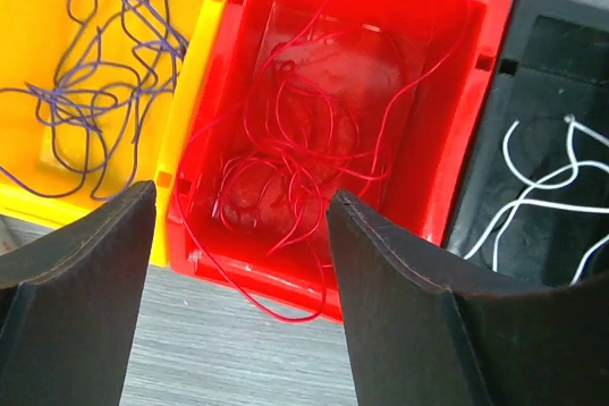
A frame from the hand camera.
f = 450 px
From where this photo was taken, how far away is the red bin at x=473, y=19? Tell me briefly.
The camera is 19.7 cm from the red bin at x=473, y=19.
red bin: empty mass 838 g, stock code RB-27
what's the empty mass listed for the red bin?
838 g
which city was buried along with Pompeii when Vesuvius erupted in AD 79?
Herculaneum was also buried in that eruption.
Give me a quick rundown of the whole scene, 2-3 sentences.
Three plastic bins, yellow, red and black, sit side by side on a grey surface. They hold loose purple, red and white cords respectively, with some of the red cord hanging over the bin's near edge. Two dark gripper fingers reach in from the bottom of the frame.
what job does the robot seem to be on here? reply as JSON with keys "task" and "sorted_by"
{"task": "sorting cords into bins", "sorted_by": "colour"}
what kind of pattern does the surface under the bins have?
grey, streaky wood-grain look
